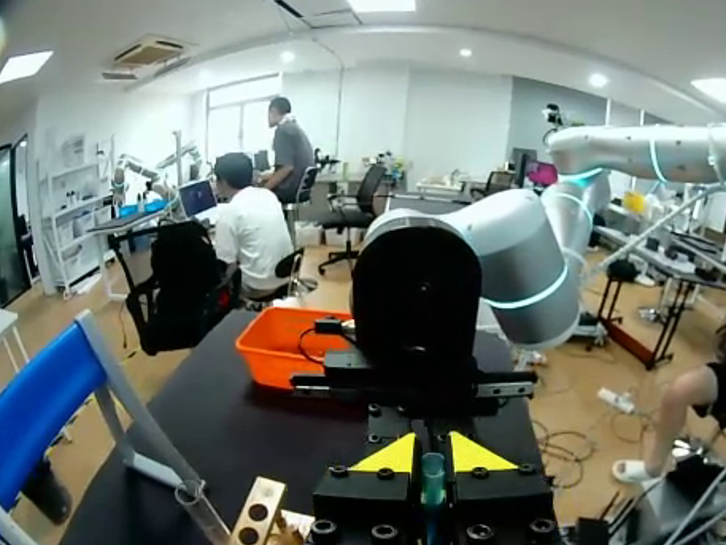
Query: What's the 3D distance the spot at (372, 32) to the spot at (375, 88)? (Unit: metres) Just the number.
Result: 1.49
Query: distance camera the spot at (235, 359)
(Unit: metres) Just the number.
Result: 0.65
Query: Given the spot at (291, 48) and the spot at (424, 91), return the one farther from the camera.
Result: spot at (424, 91)
